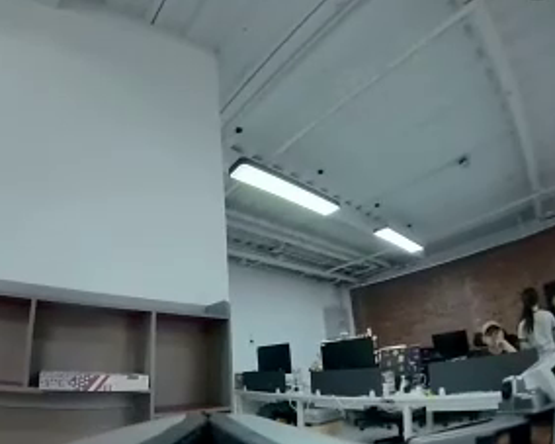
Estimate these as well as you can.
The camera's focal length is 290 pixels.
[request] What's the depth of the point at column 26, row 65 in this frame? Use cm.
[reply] 84.4 centimeters
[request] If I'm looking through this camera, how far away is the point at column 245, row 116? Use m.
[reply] 2.345 meters
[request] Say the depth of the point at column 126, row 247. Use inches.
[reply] 33.9 inches
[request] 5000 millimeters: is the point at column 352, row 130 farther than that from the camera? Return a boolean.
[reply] false
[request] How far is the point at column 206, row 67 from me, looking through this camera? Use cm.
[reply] 164.6 centimeters
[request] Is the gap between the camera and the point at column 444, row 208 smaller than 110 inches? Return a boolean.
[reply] false
